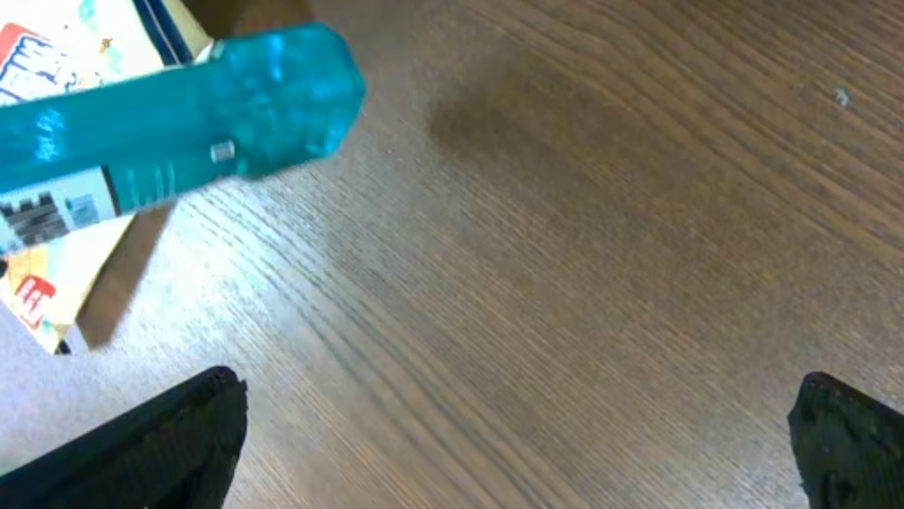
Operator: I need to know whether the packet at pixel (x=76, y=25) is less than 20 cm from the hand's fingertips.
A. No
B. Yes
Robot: A
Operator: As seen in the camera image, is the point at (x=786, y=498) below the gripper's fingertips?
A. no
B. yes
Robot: B
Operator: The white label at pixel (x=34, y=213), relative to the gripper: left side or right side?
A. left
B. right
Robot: A
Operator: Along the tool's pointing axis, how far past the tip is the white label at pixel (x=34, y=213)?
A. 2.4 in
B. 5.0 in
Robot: A
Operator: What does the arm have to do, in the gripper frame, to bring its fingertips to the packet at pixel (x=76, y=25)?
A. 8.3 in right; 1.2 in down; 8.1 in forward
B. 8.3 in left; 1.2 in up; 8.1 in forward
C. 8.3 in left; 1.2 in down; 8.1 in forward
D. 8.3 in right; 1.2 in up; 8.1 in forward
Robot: B
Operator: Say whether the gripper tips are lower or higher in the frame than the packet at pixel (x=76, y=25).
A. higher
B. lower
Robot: B
